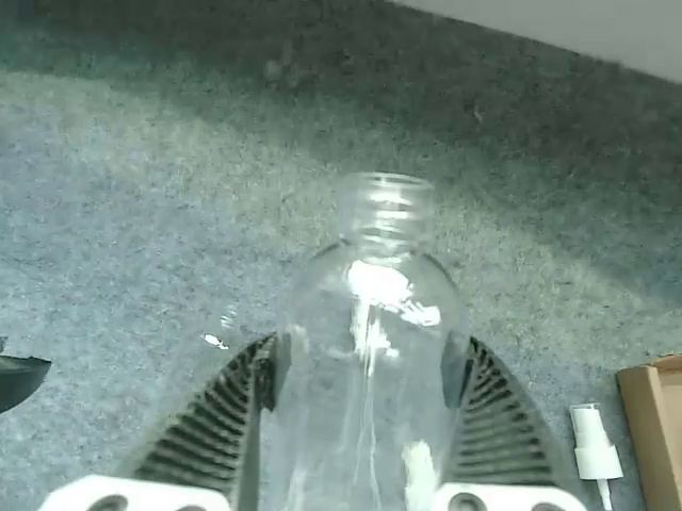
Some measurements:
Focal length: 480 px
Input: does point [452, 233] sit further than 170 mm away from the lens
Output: Yes.
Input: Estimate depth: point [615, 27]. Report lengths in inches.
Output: Point [615, 27] has a depth from the camera of 13.1 in.
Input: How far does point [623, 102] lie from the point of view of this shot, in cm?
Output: From the lens, point [623, 102] is about 34.9 cm away.
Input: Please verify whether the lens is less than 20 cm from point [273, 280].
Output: No.
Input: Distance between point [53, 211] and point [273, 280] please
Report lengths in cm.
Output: The distance separating point [53, 211] and point [273, 280] is roughly 17.3 cm.
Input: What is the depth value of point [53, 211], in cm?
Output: From the lens, point [53, 211] is about 35.2 cm away.
